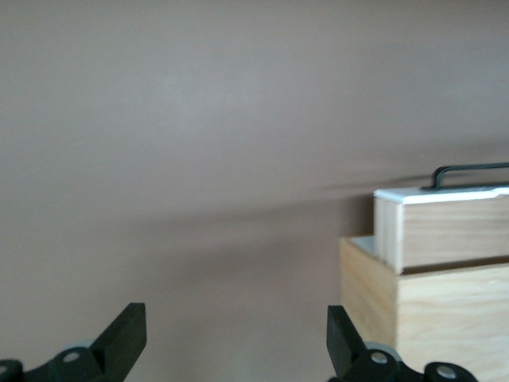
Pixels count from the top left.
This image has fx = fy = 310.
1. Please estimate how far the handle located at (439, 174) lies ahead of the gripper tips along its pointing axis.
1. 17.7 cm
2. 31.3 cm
2.
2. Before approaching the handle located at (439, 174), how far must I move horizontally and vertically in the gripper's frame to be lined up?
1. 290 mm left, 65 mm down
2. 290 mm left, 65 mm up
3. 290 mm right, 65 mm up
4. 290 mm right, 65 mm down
3.
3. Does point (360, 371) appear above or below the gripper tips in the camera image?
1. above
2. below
2.
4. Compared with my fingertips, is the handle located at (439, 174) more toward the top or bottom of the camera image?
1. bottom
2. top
2.
